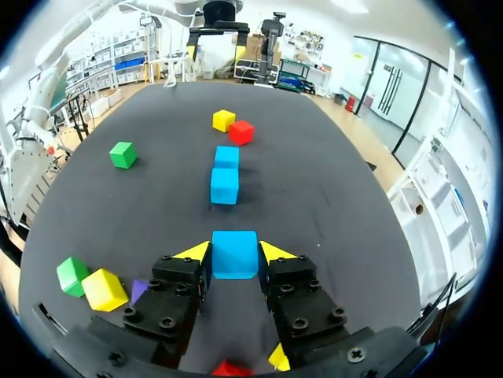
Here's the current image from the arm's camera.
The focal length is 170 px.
> Using a camera frame where z increases straight out from the lens, is the z value of the blue cube at [234, 248] smaller than that of the yellow cube at [224, 118]?
yes
> From the camera's viewpoint, on which side of the yellow cube at [224, 118] is the green cube at [122, 153] located: right or left?
left
> Does a tool sliding straight from the green cube at [122, 153] to the yellow cube at [224, 118] move toward the image's left edge?
no
> If depth keying removed only the more distant of the blue cube at [234, 248] and the red cube at [241, 131], would the red cube at [241, 131] stay in the picture?
no
> To make 'the yellow cube at [224, 118] is ___ the camera than the green cube at [122, 153]' true, which would you put in the blank, farther from or closer to?
farther from
